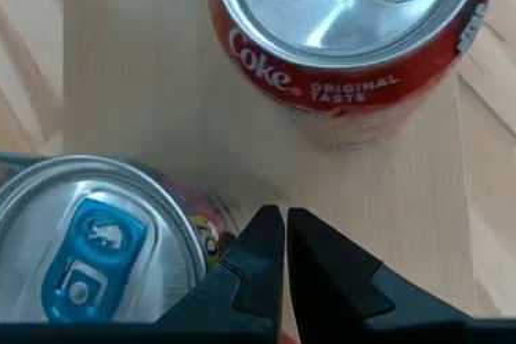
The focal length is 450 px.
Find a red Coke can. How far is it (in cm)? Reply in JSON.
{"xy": [350, 6], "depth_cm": 8.9}
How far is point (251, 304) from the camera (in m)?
0.062
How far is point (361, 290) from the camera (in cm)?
6.6
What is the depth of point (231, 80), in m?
0.222
